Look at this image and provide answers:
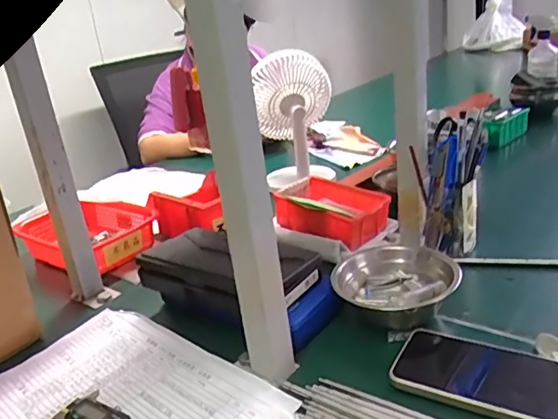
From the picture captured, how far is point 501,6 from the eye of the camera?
1501 mm

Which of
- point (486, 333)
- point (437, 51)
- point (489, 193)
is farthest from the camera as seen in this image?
point (437, 51)

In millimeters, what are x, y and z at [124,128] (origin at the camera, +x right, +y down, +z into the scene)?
(-437, -229, 1513)

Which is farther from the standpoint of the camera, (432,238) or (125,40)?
(125,40)

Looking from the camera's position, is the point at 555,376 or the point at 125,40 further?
the point at 125,40

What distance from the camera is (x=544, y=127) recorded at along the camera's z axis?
1.150 m

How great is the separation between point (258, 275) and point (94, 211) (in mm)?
480

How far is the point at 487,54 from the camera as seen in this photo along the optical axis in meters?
1.736

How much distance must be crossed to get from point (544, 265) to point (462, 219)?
0.347 feet

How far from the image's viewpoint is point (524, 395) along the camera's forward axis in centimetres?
48.0

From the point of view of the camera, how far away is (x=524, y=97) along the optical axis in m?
1.145

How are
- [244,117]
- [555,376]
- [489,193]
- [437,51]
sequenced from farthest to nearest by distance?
[437,51] → [489,193] → [555,376] → [244,117]

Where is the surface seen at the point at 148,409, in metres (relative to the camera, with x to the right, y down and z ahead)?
(-0.118, 0.181, 0.484)

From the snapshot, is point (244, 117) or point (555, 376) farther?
point (555, 376)

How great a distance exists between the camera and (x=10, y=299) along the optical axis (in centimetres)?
57.0

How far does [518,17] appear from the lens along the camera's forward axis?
1560 mm

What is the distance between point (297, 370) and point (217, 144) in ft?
0.760

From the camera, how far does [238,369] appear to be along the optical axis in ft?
1.677

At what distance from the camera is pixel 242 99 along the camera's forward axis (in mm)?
413

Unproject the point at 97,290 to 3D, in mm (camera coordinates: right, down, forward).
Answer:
(-230, 103, 679)

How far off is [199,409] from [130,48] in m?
1.259

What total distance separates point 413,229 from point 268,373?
12.11 inches

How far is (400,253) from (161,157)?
2.528ft
